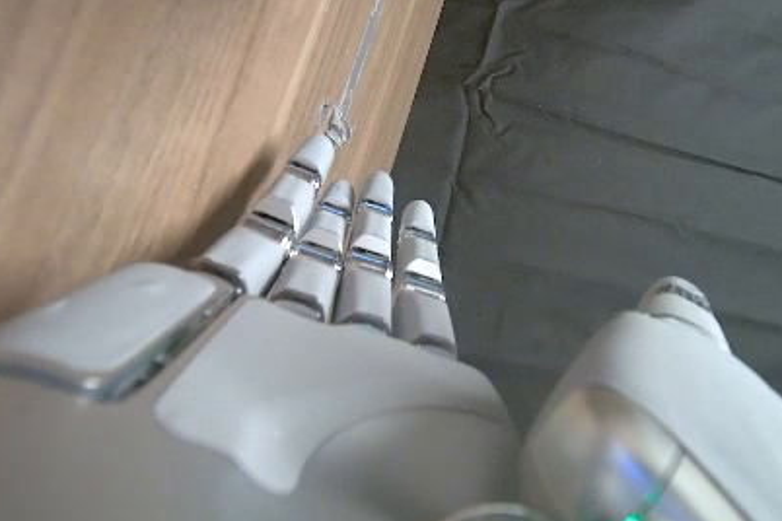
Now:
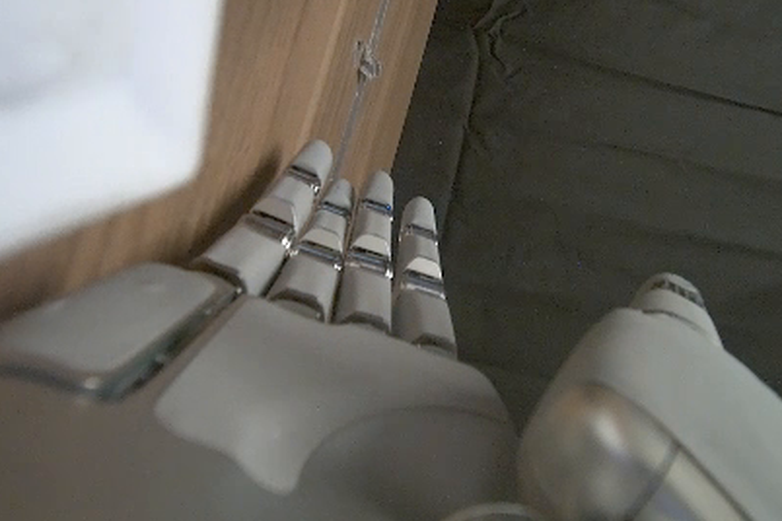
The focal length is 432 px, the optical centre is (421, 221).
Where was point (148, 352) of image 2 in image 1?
on the gripper
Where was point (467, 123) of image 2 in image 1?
[455, 181]
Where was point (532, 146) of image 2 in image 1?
[522, 207]
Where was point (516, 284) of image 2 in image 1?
[505, 354]
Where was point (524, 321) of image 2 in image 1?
[513, 396]
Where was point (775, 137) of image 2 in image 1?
[774, 203]
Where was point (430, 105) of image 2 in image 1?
[417, 161]
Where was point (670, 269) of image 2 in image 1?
hidden
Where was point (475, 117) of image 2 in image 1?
[464, 175]
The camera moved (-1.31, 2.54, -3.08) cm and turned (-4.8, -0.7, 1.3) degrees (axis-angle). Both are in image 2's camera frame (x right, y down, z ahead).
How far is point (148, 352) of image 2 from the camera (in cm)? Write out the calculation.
Same point in image 1: it moves with the camera, so can't triangulate
Depth by eye ≈ 6.2 cm
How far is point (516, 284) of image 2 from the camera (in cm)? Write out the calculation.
Same point in image 1: (505, 354)
Lens distortion: small, but non-square pixels can throw off triangulation
Depth by eye ≈ 55.3 cm
